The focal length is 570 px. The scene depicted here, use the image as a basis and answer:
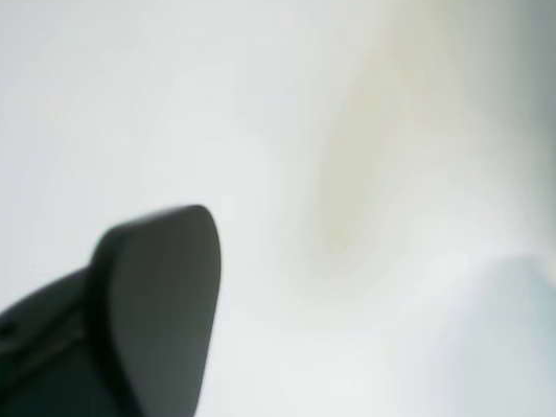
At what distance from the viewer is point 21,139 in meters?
0.193

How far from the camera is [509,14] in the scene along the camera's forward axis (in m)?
0.139

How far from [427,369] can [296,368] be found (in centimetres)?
3.2

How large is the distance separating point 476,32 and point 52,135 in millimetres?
125

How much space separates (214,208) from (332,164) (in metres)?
0.034

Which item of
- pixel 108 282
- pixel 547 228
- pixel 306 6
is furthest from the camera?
pixel 306 6

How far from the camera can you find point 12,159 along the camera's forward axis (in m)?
0.192

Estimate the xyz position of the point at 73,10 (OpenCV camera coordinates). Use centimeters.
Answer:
(-6.0, -5.9, 20.0)

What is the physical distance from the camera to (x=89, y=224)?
173 millimetres

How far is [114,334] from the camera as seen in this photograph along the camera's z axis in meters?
0.077

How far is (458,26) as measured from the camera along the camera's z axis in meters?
0.145

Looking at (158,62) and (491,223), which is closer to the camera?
(491,223)

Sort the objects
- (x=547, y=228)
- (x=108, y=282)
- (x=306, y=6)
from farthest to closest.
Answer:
(x=306, y=6) → (x=547, y=228) → (x=108, y=282)

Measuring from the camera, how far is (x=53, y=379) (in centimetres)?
7.3

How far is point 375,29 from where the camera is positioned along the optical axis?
155mm

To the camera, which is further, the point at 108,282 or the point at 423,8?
the point at 423,8

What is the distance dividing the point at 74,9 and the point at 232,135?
0.073 m

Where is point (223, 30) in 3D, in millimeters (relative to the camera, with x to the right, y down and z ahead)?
(-14, -49, 175)

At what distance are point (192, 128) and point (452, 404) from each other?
102 millimetres

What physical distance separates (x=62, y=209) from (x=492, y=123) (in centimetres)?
12.1

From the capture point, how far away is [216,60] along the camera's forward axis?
0.173m

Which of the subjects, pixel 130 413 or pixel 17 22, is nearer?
pixel 130 413

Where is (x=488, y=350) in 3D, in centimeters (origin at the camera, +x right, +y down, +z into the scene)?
(4.7, 3.2, 11.9)
